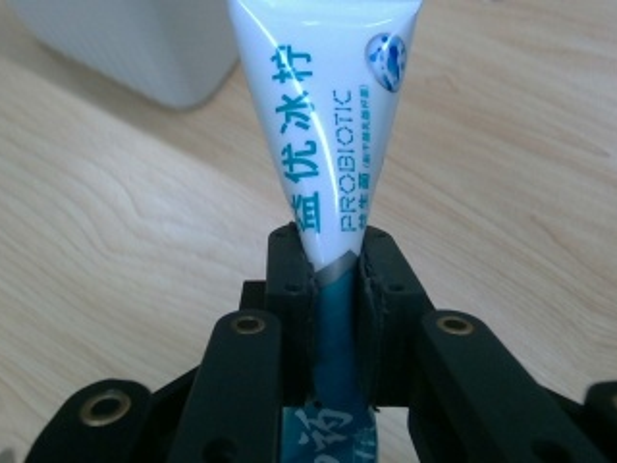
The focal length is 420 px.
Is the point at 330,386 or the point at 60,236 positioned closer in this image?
the point at 330,386

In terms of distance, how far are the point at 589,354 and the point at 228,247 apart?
19.1 centimetres

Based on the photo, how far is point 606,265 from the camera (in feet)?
0.740

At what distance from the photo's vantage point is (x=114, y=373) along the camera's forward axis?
208 millimetres

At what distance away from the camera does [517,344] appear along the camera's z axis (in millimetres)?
213

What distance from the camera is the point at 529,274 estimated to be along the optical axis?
224mm

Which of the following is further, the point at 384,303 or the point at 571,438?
the point at 384,303

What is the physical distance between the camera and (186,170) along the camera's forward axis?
0.796ft

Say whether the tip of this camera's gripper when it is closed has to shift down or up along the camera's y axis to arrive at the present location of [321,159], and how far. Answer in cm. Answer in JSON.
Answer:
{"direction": "up", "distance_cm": 2.3}

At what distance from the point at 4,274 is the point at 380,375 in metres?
0.232

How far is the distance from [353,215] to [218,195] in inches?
6.44

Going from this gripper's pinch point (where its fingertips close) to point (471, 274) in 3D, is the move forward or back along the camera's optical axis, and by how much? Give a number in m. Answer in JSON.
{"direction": "forward", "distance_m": 0.112}

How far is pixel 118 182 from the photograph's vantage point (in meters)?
0.240

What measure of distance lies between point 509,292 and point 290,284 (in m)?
0.179

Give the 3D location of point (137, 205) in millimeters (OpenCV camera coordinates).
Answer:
(-98, -15, 236)

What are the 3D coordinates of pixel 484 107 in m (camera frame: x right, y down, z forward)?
(0.105, -0.075, 0.255)

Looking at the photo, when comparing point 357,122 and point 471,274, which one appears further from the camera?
point 471,274

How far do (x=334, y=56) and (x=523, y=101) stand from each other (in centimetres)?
22.2

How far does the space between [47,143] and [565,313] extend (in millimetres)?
308

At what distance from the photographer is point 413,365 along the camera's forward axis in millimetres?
79

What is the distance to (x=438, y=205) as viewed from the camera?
236 mm

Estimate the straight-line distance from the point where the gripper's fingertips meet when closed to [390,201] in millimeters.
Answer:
133

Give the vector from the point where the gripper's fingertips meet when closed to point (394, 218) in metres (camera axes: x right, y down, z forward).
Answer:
(0.043, -0.015, 0.121)

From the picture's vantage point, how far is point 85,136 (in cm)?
24.9

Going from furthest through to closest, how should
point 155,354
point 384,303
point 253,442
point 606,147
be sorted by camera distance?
point 606,147 > point 155,354 > point 384,303 > point 253,442

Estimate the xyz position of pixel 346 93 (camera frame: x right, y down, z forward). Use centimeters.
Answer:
(0.7, -2.6, 8.0)

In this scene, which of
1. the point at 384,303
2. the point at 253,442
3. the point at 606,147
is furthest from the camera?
the point at 606,147
